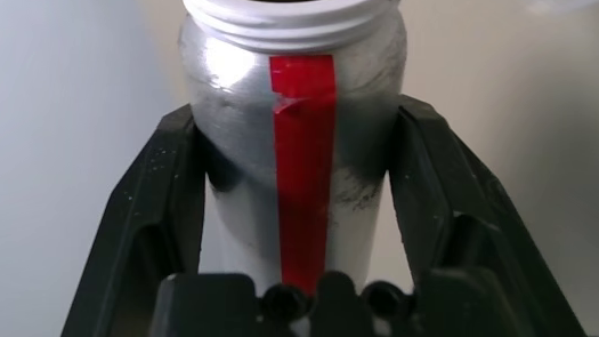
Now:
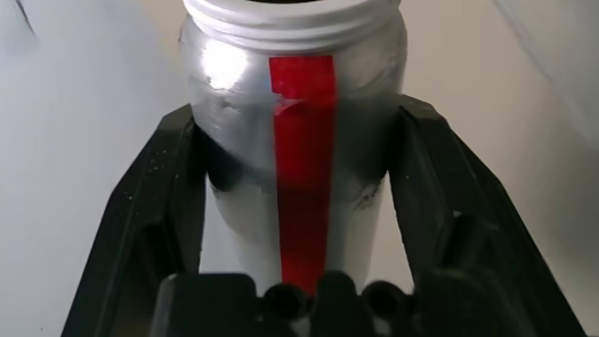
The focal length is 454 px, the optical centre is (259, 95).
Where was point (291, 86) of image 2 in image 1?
moved
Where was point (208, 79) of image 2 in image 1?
moved
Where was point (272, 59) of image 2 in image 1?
moved
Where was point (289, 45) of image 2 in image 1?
moved
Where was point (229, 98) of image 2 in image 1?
moved
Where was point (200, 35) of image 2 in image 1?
moved
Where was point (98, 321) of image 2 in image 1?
on the gripper
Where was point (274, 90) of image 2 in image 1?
moved
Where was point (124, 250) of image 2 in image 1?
on the gripper
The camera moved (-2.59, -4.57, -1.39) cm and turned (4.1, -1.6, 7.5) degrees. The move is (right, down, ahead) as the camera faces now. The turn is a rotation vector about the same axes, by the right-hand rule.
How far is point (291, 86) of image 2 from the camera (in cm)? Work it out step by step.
In image 1: it moved, so can't triangulate
Depth ≈ 8.5 cm
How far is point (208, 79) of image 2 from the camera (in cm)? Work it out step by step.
In image 1: it moved, so can't triangulate
Depth ≈ 9.2 cm
